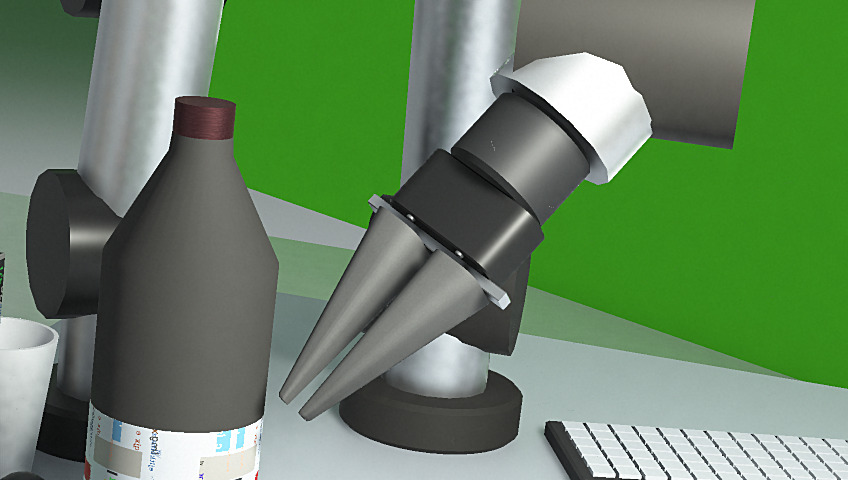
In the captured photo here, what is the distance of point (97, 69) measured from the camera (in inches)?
52.15

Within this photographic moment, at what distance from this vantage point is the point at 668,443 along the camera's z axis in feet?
4.94

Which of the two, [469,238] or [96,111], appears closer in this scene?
[469,238]

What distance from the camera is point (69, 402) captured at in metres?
1.38

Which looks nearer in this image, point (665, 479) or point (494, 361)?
point (665, 479)

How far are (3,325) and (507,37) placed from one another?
1.295ft

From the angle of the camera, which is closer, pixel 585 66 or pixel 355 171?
pixel 585 66

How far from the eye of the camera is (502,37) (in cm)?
139.1

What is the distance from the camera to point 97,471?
1002 millimetres

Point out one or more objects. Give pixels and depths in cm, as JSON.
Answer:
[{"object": "bottle", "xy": [184, 317], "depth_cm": 96.7}]

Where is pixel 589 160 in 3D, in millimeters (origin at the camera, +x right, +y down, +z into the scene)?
(83, -40, 1015)

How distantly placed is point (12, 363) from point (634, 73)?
49.1 centimetres

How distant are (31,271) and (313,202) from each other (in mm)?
4849

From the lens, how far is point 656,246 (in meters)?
5.31

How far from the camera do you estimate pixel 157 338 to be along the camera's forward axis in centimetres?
97.0

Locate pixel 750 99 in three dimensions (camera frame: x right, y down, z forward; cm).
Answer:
(81.9, -35.3, 505.6)

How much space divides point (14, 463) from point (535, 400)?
0.47m

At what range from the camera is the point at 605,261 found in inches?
213.91
